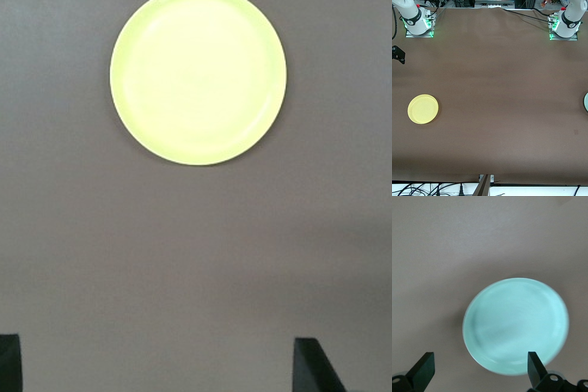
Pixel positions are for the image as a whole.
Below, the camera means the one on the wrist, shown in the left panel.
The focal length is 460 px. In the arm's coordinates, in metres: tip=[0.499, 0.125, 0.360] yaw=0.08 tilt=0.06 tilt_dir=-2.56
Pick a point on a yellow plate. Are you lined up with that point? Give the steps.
Yellow plate: at (196, 74)
Where the gripper would land: (196, 188)
Gap right in the picture ≈ 0.001 m
Gap up in the picture ≈ 0.124 m
Picture right, in the arm's axes = (cos(yaw), sin(yaw)) = (cos(0.08), sin(0.08)) = (0.997, 0.080)
Picture up, in the arm's axes = (-sin(yaw), cos(yaw)) = (-0.080, 0.997)
Move = gap right × picture right + gap up × picture up = 0.001 × (0.997, 0.080) + 0.124 × (-0.080, 0.997) = (-0.009, 0.124) m
New position = tip + move = (0.499, 0.125) + (-0.009, 0.124) = (0.490, 0.249) m
Length of the move = √((-0.009)² + 0.124²) = 0.124 m
Lined up (within 0.02 m)? 0.124 ≥ 0.02, so no
